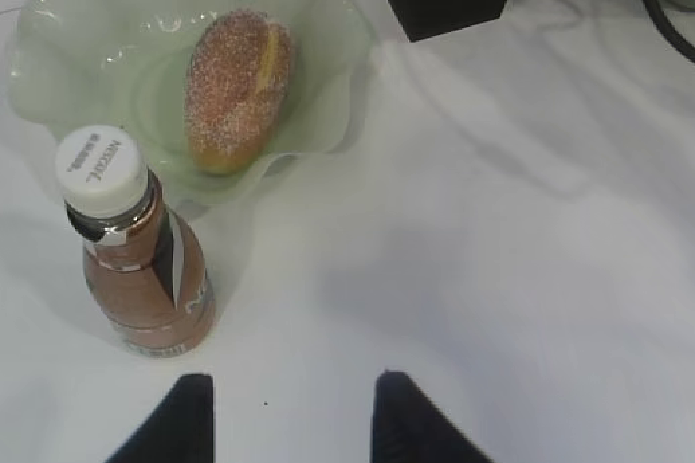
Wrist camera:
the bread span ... 0.102 metres
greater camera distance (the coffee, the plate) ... The plate
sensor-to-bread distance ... 0.382 metres
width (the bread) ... 0.058 metres
